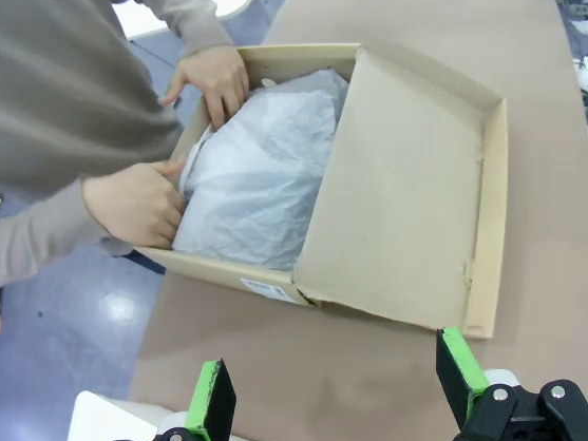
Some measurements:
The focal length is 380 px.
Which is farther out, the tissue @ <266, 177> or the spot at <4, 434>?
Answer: the spot at <4, 434>
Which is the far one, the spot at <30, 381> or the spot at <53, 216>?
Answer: the spot at <30, 381>
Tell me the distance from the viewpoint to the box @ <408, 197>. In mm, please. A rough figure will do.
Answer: approx. 424 mm
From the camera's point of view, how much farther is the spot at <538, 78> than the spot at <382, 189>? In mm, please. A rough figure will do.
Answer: approx. 100 mm
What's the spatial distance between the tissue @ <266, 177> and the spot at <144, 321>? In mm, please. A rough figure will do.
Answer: approx. 1467 mm
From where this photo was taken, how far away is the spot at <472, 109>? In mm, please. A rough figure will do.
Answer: approx. 517 mm
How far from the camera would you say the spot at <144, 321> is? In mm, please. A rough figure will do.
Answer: approx. 1652 mm
